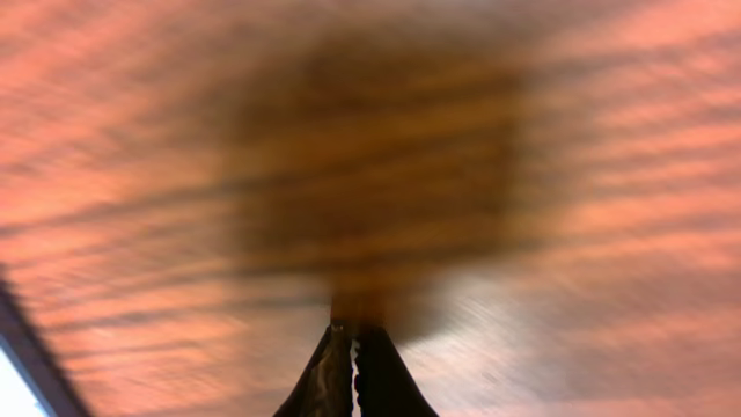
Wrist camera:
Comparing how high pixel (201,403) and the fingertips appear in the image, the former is lower.
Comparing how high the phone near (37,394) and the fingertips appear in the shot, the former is lower.
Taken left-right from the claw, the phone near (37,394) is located 3.6 in to the left.
